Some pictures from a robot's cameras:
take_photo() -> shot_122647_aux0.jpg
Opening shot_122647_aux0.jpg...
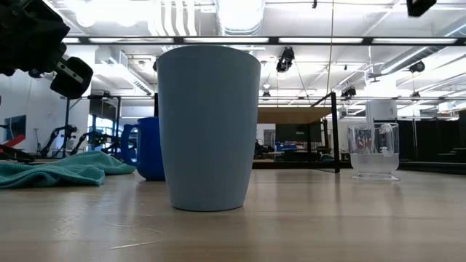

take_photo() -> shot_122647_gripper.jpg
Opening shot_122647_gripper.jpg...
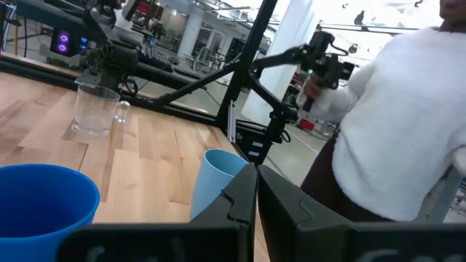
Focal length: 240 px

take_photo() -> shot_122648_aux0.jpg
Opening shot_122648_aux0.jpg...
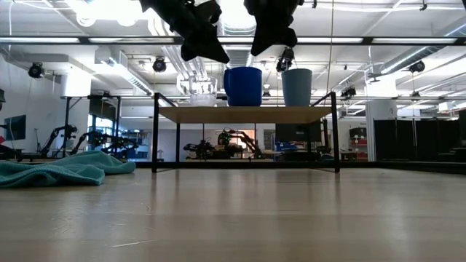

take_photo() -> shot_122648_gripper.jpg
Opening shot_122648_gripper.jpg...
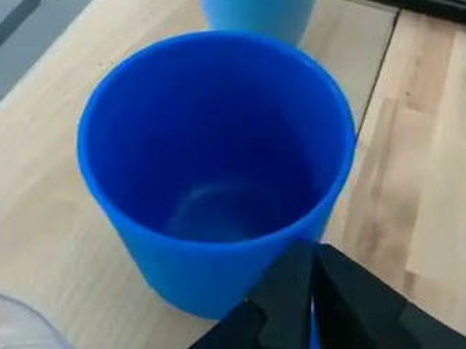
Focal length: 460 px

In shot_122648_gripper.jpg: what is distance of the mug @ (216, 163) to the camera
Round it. 21 centimetres
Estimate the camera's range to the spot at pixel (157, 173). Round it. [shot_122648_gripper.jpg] 19 centimetres
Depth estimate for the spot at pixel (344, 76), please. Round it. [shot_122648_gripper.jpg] 28 centimetres
